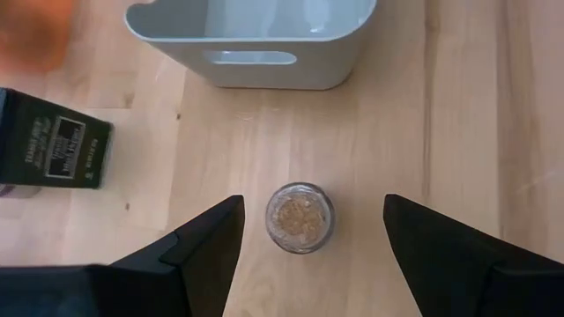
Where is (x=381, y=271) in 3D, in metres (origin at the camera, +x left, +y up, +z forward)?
(-0.065, -0.074, 0.191)

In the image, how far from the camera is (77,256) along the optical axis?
0.232 m

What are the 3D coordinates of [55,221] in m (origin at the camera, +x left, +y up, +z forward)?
(0.195, -0.051, 0.240)

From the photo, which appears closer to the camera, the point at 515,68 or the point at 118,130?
the point at 515,68

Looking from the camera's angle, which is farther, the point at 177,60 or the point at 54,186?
the point at 54,186

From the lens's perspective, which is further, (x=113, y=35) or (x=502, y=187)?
(x=113, y=35)

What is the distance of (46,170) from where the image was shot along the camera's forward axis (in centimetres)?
19.0

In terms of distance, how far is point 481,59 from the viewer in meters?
0.199

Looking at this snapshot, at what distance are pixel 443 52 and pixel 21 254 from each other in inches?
14.78

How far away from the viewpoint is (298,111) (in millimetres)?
217

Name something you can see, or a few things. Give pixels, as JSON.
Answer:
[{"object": "see-through lid", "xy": [300, 217]}]

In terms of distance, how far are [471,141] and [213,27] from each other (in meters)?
0.216

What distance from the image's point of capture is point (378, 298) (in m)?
0.189

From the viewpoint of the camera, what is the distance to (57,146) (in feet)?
0.641

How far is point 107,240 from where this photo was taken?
9.02 inches

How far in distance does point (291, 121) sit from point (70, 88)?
0.207 meters

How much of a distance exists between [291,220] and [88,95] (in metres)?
0.224

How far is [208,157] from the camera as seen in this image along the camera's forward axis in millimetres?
224
